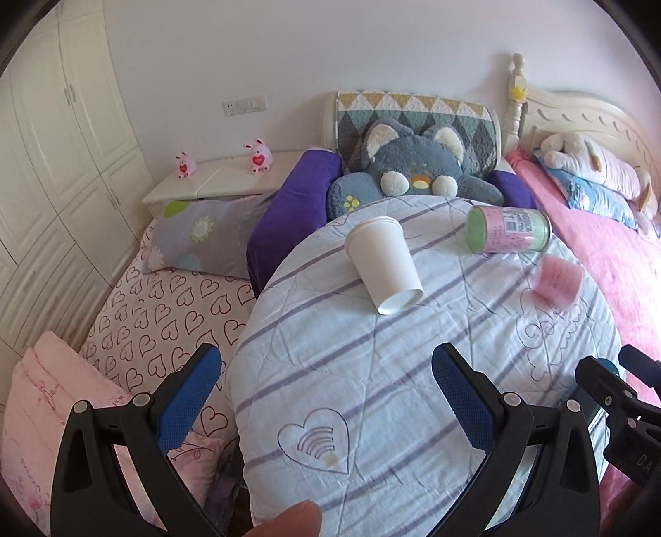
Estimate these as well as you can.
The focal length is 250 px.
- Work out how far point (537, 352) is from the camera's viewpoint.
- 21.0 cm
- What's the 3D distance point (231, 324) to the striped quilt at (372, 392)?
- 67.8 cm
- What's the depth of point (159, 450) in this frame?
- 4.4 cm
